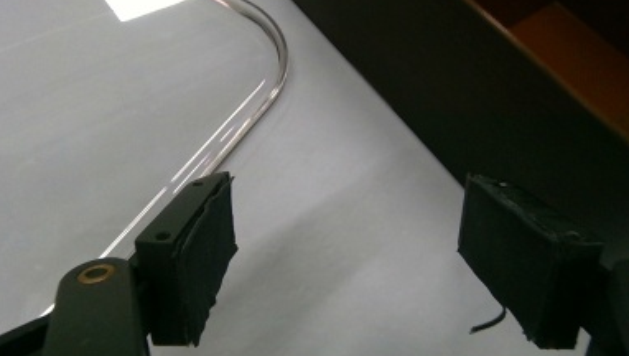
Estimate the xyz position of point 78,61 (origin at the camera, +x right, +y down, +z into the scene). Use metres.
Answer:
(-0.105, -0.052, 0.158)

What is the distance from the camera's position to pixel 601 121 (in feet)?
0.301

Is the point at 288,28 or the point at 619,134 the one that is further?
the point at 288,28

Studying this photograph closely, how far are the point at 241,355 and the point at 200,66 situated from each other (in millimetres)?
121

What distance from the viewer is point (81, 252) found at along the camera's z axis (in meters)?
0.126

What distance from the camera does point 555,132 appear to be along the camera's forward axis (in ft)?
0.338

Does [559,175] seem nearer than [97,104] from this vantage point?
Yes

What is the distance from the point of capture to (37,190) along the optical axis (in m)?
0.133

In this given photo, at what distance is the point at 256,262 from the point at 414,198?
6.8cm

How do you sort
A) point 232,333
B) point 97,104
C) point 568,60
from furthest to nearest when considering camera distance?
point 568,60 > point 97,104 > point 232,333

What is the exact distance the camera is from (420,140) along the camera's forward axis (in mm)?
156

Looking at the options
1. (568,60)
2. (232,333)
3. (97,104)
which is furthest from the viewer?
(568,60)

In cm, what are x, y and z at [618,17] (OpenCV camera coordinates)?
(15.7, -8.3, 18.3)

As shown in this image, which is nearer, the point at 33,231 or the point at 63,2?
the point at 33,231

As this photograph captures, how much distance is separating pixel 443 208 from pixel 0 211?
16.7cm

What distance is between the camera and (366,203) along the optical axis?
14.3cm

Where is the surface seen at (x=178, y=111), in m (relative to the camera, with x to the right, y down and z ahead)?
(-0.058, -0.028, 0.152)

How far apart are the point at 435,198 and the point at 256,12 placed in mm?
124

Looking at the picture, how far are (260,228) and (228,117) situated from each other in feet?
0.167

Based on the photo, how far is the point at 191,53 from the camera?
16.5 cm

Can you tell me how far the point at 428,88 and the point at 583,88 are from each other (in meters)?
0.100

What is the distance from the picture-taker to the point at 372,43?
0.150m

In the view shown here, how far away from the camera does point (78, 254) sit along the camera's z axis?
0.126m
